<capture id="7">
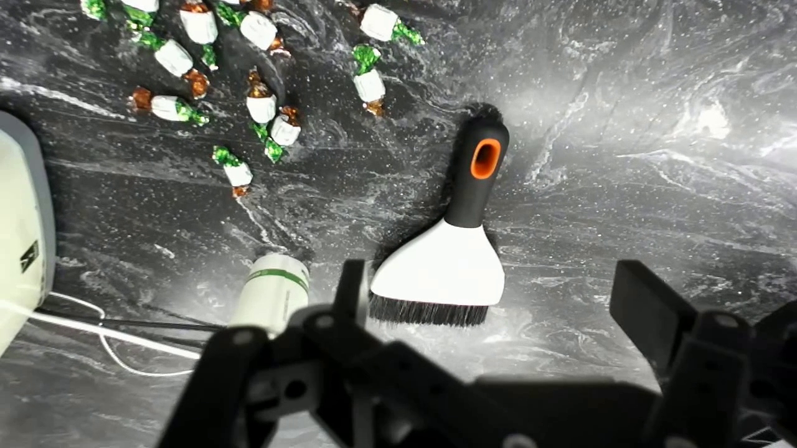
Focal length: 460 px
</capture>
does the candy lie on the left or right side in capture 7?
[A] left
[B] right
A
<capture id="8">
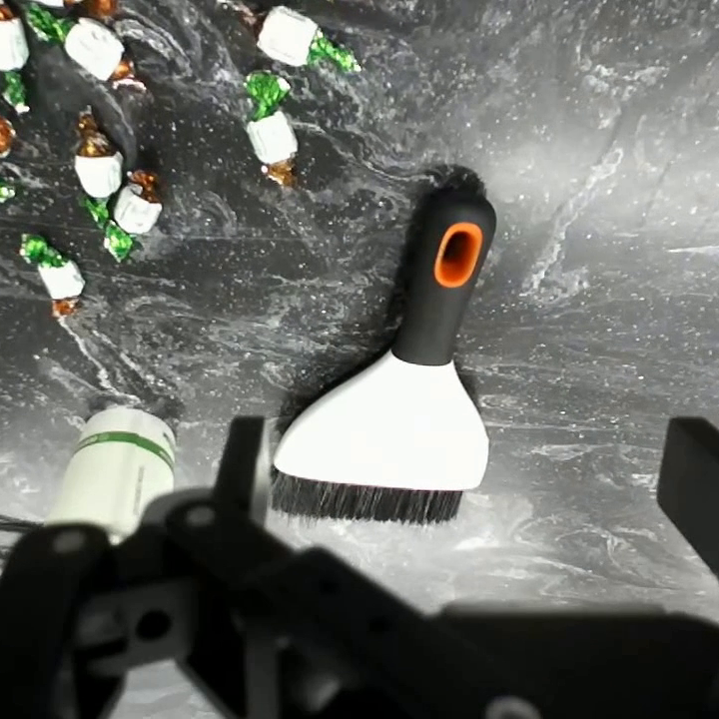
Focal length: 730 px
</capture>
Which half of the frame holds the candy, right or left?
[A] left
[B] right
A
